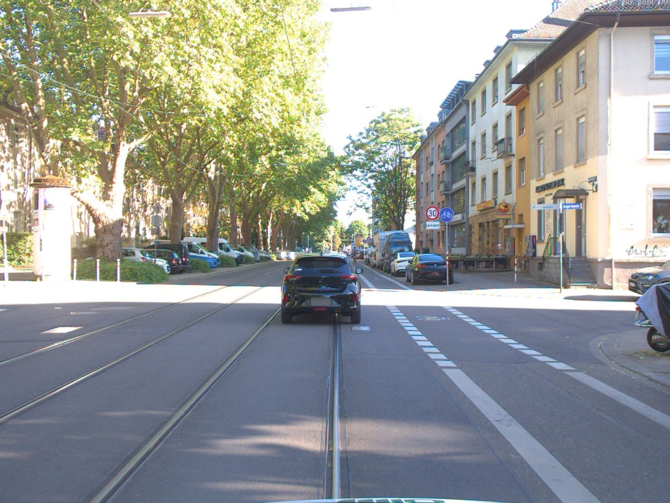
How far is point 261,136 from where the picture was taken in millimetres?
39731

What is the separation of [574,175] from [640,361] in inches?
782

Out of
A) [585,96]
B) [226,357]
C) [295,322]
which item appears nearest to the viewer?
[226,357]

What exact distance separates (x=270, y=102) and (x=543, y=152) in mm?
13728

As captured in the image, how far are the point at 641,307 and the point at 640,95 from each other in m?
17.8

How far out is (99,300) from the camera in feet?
67.2

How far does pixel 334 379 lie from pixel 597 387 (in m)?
3.11

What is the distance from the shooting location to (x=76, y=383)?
7.99m

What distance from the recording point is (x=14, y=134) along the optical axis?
47.9 meters

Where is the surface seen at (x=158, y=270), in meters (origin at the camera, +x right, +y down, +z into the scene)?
(-8.40, 0.89, 32.60)

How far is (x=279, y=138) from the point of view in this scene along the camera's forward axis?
46.2m

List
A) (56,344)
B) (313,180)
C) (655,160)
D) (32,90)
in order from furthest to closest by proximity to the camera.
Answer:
(313,180), (32,90), (655,160), (56,344)

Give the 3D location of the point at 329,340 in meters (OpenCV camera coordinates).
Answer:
(-0.10, 1.47, 11.71)

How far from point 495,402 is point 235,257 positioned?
181 ft

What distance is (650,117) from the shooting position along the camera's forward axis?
25.5 meters

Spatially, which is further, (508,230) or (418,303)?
(508,230)

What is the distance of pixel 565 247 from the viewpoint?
29.4 m

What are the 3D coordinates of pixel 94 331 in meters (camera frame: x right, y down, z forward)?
(-4.50, 1.43, 12.82)

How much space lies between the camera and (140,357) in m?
9.83

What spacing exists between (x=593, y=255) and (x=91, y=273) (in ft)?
71.1

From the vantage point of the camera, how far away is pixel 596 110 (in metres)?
26.1

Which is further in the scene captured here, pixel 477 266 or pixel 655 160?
pixel 477 266

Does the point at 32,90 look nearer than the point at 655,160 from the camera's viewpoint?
No
